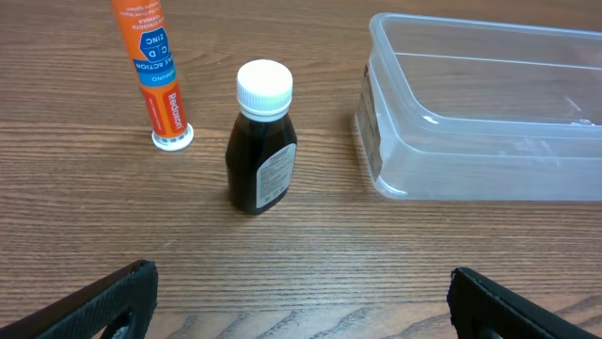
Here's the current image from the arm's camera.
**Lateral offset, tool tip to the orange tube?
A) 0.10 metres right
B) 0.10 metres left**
B) 0.10 metres left

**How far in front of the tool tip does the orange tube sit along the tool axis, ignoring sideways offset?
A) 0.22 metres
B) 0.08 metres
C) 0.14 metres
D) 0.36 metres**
C) 0.14 metres

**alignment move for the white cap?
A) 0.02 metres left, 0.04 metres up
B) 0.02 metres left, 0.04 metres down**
A) 0.02 metres left, 0.04 metres up

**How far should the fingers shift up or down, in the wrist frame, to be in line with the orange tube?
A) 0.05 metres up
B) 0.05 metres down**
A) 0.05 metres up

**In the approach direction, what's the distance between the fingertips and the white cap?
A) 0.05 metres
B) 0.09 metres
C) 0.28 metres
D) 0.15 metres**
B) 0.09 metres

